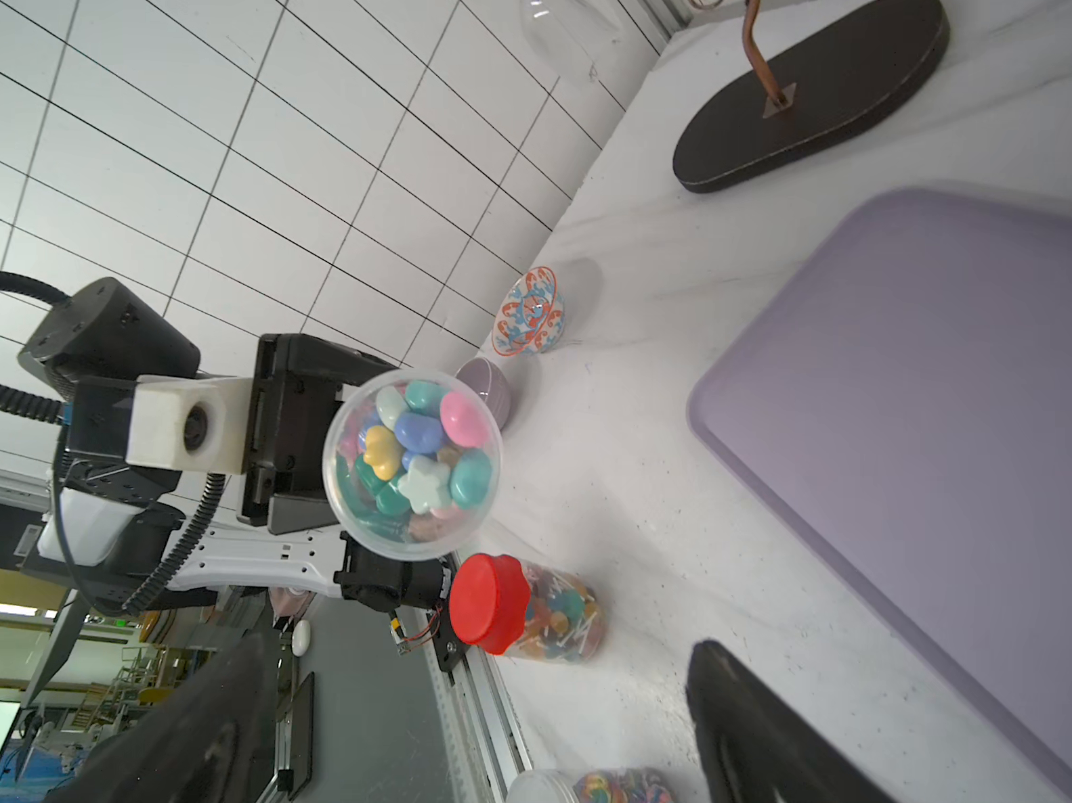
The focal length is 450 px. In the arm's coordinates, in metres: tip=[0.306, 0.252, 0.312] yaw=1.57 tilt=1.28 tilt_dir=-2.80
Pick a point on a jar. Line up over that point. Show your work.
Jar: at (525, 610)
Where the gripper would land: (884, 743)
Offset right in the image ≈ -0.176 m
Offset up in the image ≈ 0.083 m
Image right, in the arm's axes = (cos(yaw), sin(yaw)) = (cos(1.57), sin(1.57)) = (0.001, 1.000)
Image up, in the arm's axes = (-sin(yaw), cos(yaw)) = (-1.000, 0.001)
Move = offset right × image right + offset up × image up = -0.176 × (0.001, 1.000) + 0.083 × (-1.000, 0.001) = (-0.083, -0.176) m
Target = tip + move = (0.306, 0.252) + (-0.083, -0.176) = (0.223, 0.076) m
Length of the move = √((-0.083)² + (-0.176)²) = 0.195 m
Lined up before moving (within 0.02 m)? 0.195 ≥ 0.02, so no
